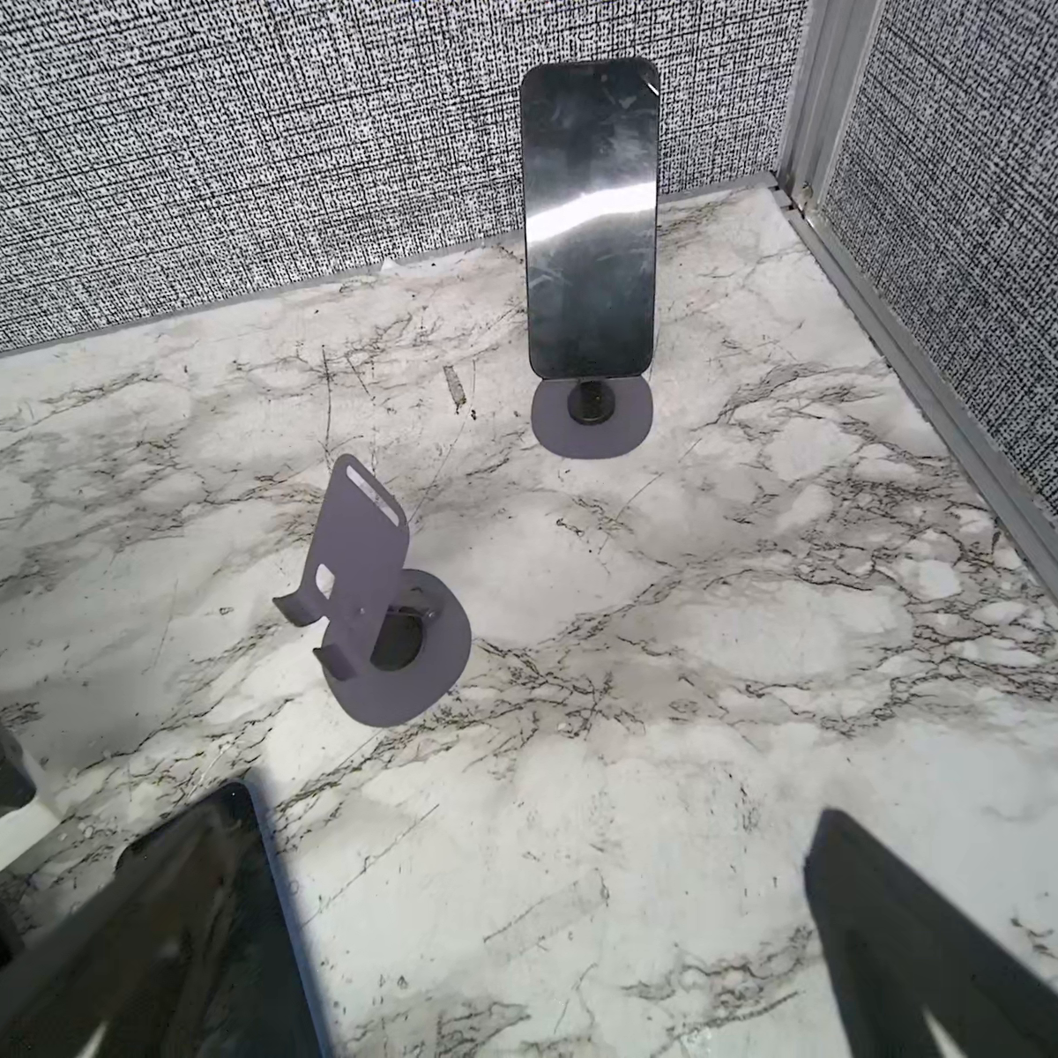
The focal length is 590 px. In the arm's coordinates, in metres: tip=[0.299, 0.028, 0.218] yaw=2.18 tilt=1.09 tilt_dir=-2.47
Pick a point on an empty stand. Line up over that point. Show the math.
Empty stand: pixel (381, 614)
Spot straight below the gripper: (581, 925)
Error right in the image ≈ -0.082 m
Error up in the image ≈ 0.106 m
Image right, in the arm's axes = (cos(yaw), sin(yaw)) = (cos(2.18), sin(2.18)) = (-0.572, 0.820)
Image up, in the arm's axes = (-sin(yaw), cos(yaw)) = (-0.820, -0.572)
Move = error right × image right + error up × image up = -0.082 × (-0.572, 0.820) + 0.106 × (-0.820, -0.572) = (-0.040, -0.128) m
Goal = tip + move = (0.299, 0.028) + (-0.040, -0.128) = (0.259, -0.100) m
Length of the move = √((-0.040)² + (-0.128)²) = 0.134 m
Already lined up (within 0.02 m)? 0.134 ≥ 0.02, so no
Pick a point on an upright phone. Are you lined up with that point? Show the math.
Upright phone: pixel (590, 219)
Spot straight below the gripper: (581, 925)
Error right in the image ≈ 0.024 m
Error up in the image ≈ 0.294 m
Image right, in the arm's axes = (cos(yaw), sin(yaw)) = (cos(2.18), sin(2.18)) = (-0.572, 0.820)
Image up, in the arm's axes = (-sin(yaw), cos(yaw)) = (-0.820, -0.572)
Move = error right × image right + error up × image up = 0.024 × (-0.572, 0.820) + 0.294 × (-0.820, -0.572) = (-0.255, -0.148) m
Goal = tip + move = (0.299, 0.028) + (-0.255, -0.148) = (0.044, -0.120) m
Length of the move = √((-0.255)² + (-0.148)²) = 0.295 m
Lined up (within 0.02 m)? 0.295 ≥ 0.02, so no
